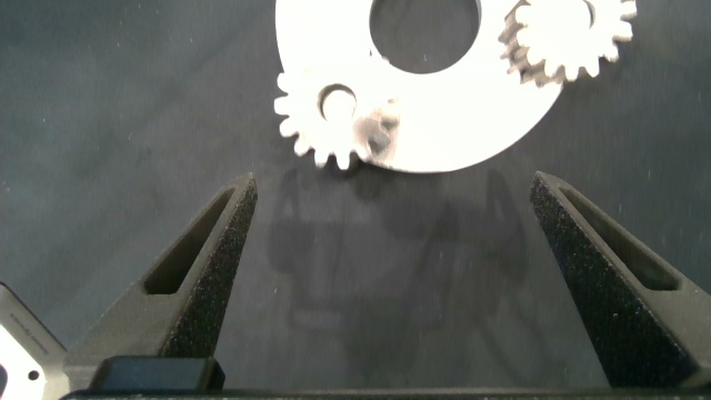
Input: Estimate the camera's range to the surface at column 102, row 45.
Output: 0.190 m.
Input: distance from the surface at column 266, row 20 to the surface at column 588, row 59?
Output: 0.146 m.
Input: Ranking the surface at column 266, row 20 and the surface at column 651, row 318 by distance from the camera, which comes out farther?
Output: The surface at column 266, row 20.
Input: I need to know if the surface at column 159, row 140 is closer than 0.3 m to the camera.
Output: Yes.
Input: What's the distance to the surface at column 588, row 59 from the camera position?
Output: 0.144 m.
